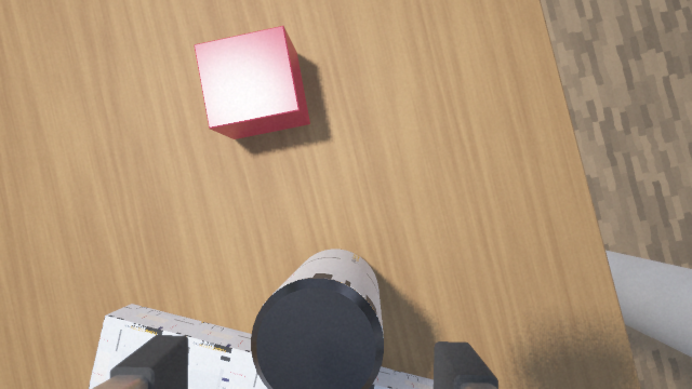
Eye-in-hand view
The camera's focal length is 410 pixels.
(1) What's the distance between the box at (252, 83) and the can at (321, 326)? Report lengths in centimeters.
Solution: The 3D distance between the box at (252, 83) and the can at (321, 326) comes to 16.4 cm.
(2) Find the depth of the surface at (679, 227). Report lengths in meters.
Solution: The camera is separated from the surface at (679, 227) by 0.966 m.
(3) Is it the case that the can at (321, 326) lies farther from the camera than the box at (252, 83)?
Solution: Nope.
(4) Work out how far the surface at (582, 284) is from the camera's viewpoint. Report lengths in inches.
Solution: The distance from the camera to the surface at (582, 284) is 12.1 in.
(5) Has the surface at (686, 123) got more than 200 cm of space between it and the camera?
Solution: Nope.
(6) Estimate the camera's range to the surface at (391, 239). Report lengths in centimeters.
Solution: The range from the camera to the surface at (391, 239) is 31.5 cm.
